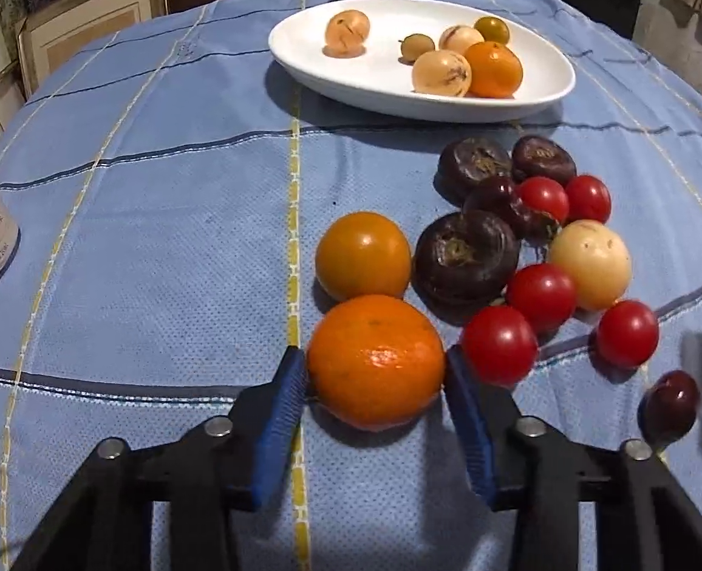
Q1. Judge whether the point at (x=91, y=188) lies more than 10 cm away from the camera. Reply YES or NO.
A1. YES.

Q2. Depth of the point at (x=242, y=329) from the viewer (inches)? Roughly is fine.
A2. Approx. 6 in.

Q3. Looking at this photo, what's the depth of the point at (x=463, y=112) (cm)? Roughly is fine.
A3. Approx. 19 cm.

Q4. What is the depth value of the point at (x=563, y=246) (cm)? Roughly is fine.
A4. Approx. 14 cm.

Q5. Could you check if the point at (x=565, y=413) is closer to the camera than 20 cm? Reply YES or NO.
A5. YES.

